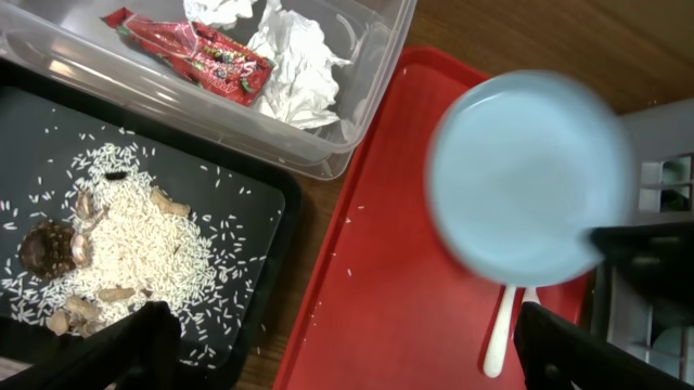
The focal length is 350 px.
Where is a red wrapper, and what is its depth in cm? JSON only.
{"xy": [208, 59], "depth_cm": 30.0}
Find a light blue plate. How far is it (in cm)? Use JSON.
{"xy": [531, 167], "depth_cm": 33.9}
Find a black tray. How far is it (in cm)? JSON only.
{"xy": [41, 104], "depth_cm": 28.0}
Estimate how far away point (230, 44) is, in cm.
30.3
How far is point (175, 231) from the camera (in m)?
0.29
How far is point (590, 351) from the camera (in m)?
0.07
